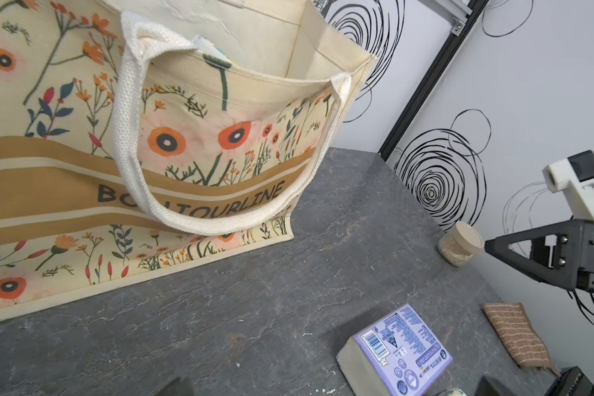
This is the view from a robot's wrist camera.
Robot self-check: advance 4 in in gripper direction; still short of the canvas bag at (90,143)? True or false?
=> True
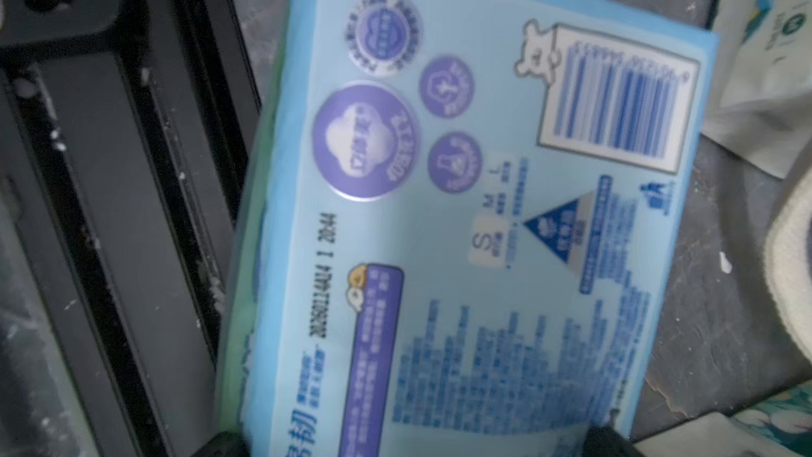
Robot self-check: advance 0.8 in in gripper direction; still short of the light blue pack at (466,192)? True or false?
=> False
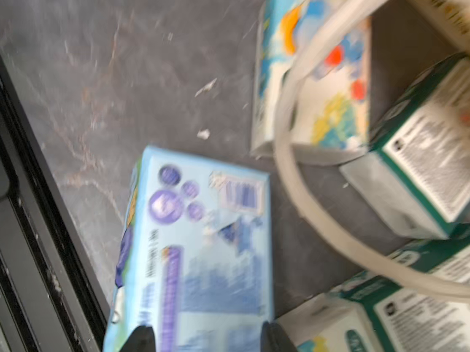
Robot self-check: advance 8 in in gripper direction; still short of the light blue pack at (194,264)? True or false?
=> False
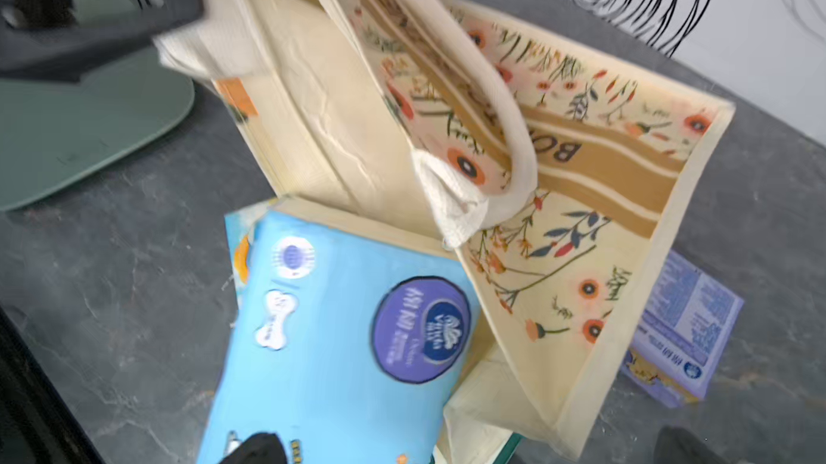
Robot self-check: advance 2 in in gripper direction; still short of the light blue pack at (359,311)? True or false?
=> True
